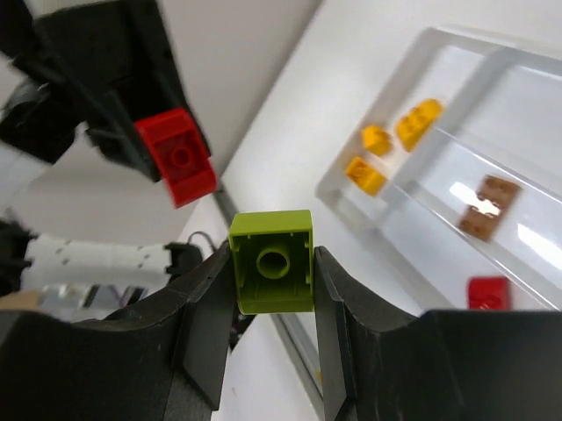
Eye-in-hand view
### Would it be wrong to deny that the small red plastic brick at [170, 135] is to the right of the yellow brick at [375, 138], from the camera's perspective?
No.

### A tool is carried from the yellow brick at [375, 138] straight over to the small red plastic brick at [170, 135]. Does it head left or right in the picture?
Left.

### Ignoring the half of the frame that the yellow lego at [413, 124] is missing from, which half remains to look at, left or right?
Right.

